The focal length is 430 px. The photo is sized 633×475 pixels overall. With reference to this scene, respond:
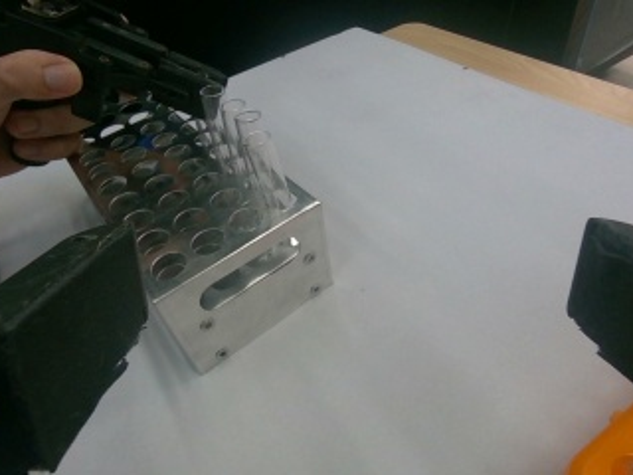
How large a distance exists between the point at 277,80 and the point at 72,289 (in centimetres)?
49.1

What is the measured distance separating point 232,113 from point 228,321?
0.117 metres

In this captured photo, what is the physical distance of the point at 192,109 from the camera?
26.9cm

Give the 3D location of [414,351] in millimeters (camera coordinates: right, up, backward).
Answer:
(57, -66, -247)

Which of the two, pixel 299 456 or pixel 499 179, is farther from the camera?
pixel 499 179

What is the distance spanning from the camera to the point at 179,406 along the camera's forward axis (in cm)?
24.3

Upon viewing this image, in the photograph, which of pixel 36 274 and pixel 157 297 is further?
pixel 157 297

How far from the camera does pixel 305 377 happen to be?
0.806 ft

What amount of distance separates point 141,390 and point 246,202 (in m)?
0.127

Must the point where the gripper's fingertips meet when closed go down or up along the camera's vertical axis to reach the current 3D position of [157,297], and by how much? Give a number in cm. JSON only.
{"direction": "down", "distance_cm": 2.2}

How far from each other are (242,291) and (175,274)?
0.128 feet

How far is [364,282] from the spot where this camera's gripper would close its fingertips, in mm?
179

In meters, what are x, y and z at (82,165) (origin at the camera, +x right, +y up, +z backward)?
(-0.163, 0.050, -0.301)

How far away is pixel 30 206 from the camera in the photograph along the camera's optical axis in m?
0.399

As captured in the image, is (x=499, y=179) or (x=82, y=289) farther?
(x=499, y=179)

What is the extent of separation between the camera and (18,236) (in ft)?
1.218

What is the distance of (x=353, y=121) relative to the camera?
42.9 centimetres

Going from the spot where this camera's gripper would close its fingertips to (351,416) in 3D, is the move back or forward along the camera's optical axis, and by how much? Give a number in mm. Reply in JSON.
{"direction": "forward", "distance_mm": 114}

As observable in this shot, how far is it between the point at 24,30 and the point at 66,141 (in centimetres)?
8.4

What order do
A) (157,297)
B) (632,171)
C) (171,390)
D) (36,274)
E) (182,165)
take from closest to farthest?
(36,274) → (157,297) → (171,390) → (182,165) → (632,171)

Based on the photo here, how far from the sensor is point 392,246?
0.306 m

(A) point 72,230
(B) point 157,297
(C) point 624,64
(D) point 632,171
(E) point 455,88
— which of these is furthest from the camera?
(C) point 624,64

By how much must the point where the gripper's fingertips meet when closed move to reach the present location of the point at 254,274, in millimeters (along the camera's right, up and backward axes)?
(-46, -14, -132)

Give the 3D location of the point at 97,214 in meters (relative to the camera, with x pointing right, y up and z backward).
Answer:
(-0.190, 0.020, -0.377)

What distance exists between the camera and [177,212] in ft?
0.817

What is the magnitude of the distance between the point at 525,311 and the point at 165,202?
8.85 inches

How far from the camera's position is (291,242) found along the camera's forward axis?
0.827ft
